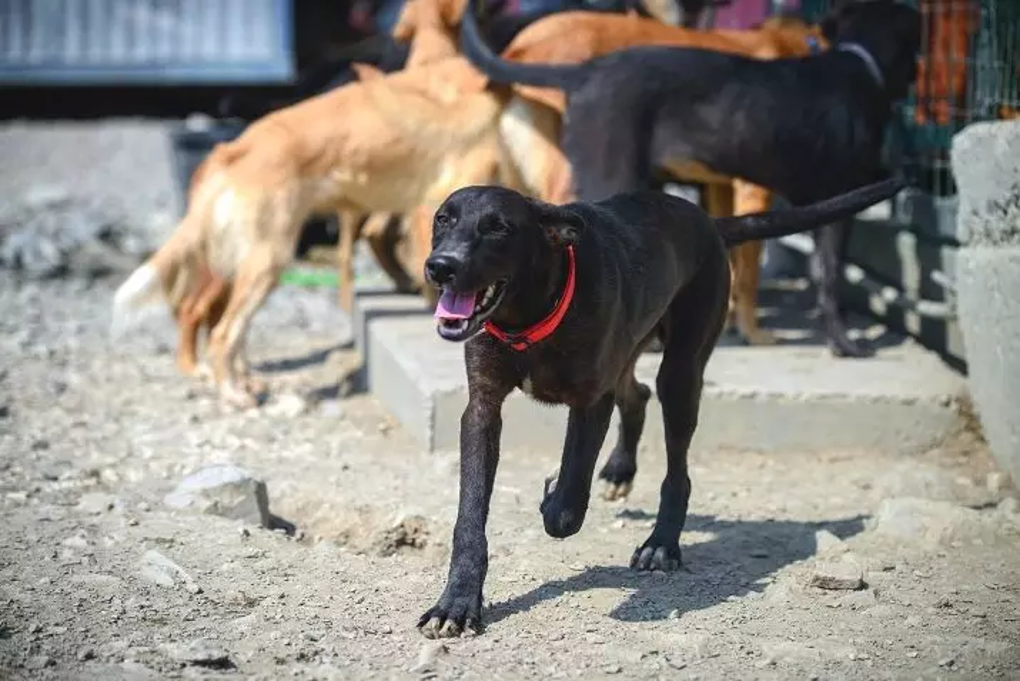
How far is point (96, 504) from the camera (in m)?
5.324
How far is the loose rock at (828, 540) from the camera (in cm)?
504.7
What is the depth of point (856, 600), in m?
4.453
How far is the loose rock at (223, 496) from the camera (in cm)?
524.2
